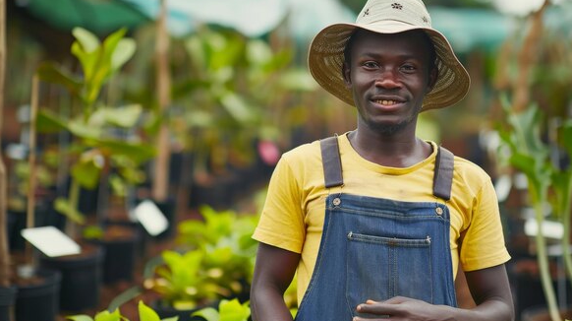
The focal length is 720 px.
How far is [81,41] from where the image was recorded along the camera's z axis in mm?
3628

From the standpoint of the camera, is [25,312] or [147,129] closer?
[25,312]

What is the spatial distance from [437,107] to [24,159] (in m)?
4.60

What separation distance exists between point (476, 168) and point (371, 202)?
319 mm

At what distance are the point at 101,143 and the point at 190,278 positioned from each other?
1077 millimetres

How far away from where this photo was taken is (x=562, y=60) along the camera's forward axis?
25.6 ft

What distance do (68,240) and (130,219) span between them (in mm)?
2173

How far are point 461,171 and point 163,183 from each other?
4177mm

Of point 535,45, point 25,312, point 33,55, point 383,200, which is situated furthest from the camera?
point 33,55

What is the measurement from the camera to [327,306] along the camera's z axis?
1643 millimetres

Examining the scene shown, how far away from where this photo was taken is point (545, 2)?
5008 millimetres

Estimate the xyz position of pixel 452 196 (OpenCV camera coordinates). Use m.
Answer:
(0.39, 0.08, 1.70)

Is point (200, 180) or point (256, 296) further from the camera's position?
point (200, 180)

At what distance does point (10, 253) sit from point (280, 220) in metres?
3.22

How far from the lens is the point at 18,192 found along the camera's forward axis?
5722mm

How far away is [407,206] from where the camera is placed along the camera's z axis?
163 cm

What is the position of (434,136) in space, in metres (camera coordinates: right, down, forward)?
(2.18, -0.35, 10.54)

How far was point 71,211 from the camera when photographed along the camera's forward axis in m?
4.06

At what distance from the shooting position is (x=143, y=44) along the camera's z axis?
26.6 ft

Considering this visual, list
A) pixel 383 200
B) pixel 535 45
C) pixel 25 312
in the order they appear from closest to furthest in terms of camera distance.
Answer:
pixel 383 200
pixel 25 312
pixel 535 45

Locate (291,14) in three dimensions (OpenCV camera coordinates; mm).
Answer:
(74, -1993, 9863)

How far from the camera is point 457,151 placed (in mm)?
10900

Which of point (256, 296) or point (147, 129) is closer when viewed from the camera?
point (256, 296)
